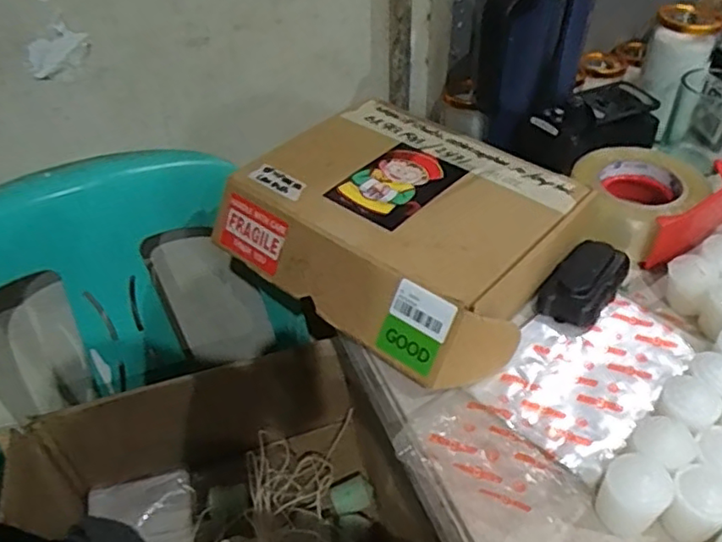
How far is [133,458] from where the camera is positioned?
2.396ft

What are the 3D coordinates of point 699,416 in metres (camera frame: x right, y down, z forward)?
(0.233, 0.100, 0.423)

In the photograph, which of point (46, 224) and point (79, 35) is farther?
point (46, 224)

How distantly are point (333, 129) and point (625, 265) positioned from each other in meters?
0.309

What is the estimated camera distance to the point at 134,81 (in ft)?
1.993

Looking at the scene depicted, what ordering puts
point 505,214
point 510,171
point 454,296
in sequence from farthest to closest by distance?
point 510,171, point 505,214, point 454,296

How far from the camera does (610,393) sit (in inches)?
18.61

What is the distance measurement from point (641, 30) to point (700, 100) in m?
0.143

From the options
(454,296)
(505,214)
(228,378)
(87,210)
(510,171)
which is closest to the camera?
(454,296)

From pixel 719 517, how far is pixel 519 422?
0.426 ft

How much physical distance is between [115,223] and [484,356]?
0.415m

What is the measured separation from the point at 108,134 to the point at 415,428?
1.426 feet

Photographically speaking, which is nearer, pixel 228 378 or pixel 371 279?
pixel 371 279

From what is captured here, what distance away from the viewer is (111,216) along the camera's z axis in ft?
2.127

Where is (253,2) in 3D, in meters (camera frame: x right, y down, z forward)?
(-0.106, -0.263, 0.605)

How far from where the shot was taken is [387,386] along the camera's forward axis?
1.614 feet

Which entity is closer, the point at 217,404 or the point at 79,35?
the point at 79,35

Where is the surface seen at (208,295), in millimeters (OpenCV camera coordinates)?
(-201, 33, 812)

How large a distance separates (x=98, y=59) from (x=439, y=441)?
458 millimetres

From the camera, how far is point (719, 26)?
672 mm

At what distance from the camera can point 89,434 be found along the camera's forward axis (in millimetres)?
687

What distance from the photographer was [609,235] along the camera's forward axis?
586 millimetres

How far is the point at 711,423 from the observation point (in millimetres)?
419
